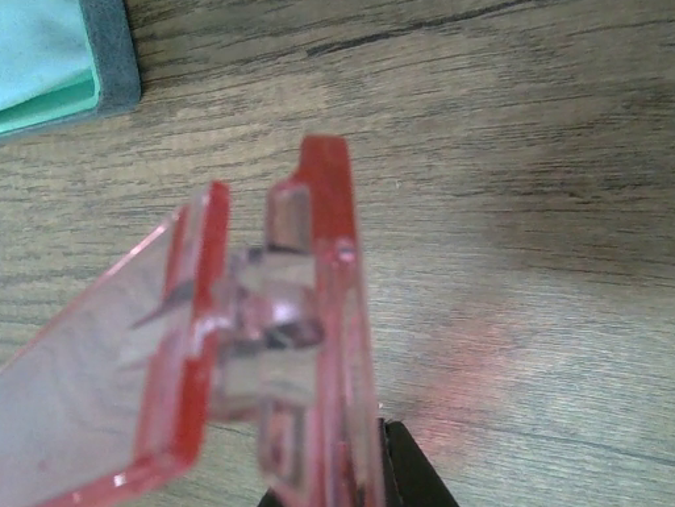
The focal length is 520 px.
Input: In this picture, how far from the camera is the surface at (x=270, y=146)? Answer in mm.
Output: 149 mm.
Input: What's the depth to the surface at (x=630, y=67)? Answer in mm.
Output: 101 mm.
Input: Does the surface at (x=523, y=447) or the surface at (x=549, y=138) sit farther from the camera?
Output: The surface at (x=523, y=447).
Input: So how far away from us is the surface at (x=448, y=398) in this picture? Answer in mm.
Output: 142 mm.
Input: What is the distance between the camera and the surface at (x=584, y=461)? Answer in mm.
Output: 127 mm.
